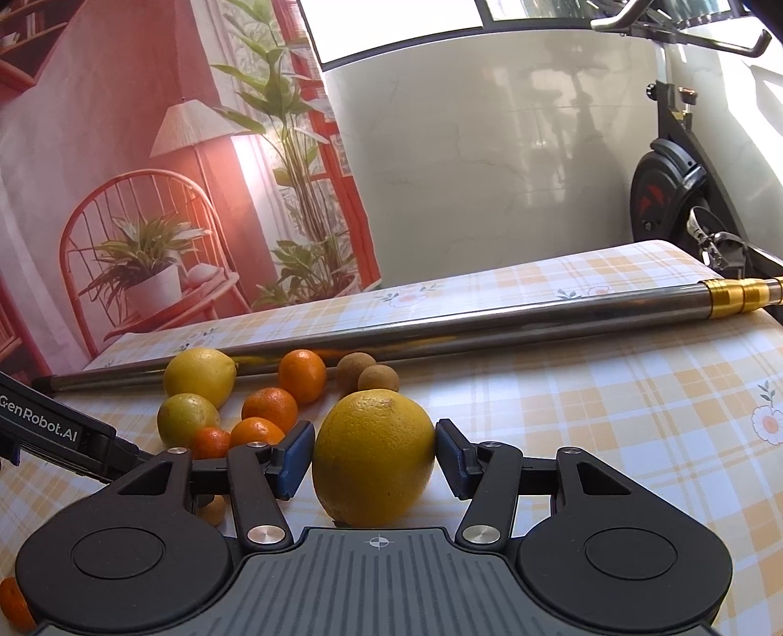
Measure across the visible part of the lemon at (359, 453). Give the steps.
Real size ≈ 4.4 cm
Endpoints: (316, 439), (429, 477)
Size in the image = √((429 − 316)² + (477 − 439)²) = 119 px
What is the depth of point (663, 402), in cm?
15.8
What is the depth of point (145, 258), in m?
0.692
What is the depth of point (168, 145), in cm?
66.5
